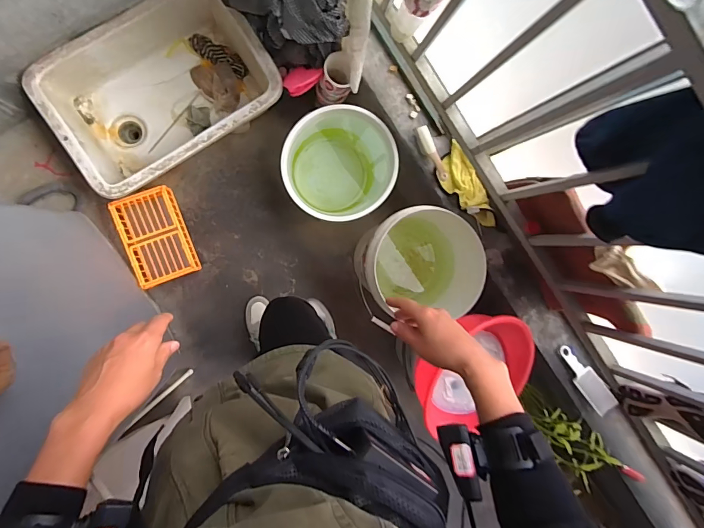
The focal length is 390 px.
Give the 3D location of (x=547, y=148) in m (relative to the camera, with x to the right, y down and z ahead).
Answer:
(0.420, -0.251, 0.848)

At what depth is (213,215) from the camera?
3.929ft

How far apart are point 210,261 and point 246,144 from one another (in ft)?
1.265

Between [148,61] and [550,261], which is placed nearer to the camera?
[550,261]

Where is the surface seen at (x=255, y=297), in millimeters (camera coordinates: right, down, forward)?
(-310, 104, 1227)

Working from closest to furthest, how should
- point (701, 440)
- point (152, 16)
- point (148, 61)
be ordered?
point (701, 440)
point (152, 16)
point (148, 61)

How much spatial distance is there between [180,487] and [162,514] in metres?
0.029

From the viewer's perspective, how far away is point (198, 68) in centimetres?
110.8

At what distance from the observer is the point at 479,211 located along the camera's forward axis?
1.033 meters

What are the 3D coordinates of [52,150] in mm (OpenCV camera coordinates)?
(-907, -342, 1102)

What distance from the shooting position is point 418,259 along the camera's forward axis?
4.233 feet

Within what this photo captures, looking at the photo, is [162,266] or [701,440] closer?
[701,440]

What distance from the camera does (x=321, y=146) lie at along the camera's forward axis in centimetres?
121.2

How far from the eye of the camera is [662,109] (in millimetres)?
512

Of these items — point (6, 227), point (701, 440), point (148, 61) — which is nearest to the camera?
point (6, 227)

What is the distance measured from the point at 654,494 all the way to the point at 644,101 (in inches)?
50.86

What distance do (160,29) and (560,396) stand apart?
155.6 cm

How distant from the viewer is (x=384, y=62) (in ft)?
3.247

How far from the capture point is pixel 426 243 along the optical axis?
4.169 feet

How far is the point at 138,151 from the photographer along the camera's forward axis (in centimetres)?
110.0

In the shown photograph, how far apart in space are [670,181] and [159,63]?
4.157 feet

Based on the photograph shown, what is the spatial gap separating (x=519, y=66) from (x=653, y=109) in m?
0.302
